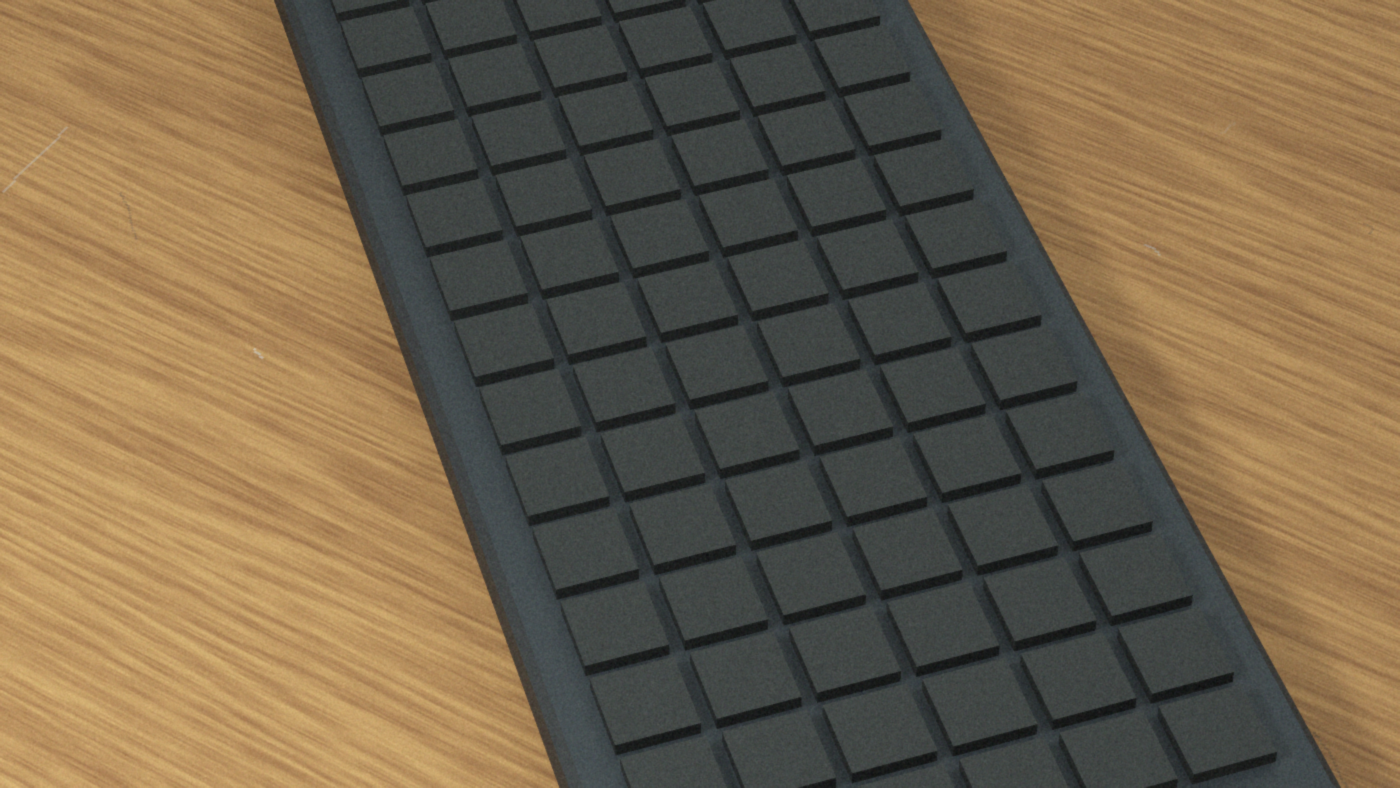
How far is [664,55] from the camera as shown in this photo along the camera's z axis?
76.0 centimetres

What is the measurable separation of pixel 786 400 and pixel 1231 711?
112 millimetres

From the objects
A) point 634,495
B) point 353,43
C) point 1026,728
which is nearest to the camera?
point 1026,728

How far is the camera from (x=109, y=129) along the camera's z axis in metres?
0.771

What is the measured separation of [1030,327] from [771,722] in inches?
4.47

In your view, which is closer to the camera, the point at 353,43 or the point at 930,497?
the point at 930,497

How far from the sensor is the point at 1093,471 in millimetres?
677

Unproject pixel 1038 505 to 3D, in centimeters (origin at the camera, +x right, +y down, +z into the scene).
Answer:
(6.4, 2.1, 67.5)

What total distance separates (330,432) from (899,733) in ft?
0.467

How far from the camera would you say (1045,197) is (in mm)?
753

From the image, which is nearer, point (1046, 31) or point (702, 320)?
point (702, 320)

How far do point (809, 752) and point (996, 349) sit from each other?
0.348 feet

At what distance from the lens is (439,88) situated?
2.471 ft

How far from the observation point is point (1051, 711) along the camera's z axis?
25.10 inches

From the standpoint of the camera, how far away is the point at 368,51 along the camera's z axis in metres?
0.762

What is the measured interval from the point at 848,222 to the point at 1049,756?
0.141 m

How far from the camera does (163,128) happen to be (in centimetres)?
77.1

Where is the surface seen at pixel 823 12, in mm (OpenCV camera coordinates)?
(27, -82, 768)

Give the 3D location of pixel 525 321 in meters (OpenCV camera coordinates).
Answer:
(-0.035, -0.014, 0.706)

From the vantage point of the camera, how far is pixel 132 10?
798 millimetres

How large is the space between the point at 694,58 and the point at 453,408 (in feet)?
0.359

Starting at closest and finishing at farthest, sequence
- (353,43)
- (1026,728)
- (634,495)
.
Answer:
(1026,728) < (634,495) < (353,43)
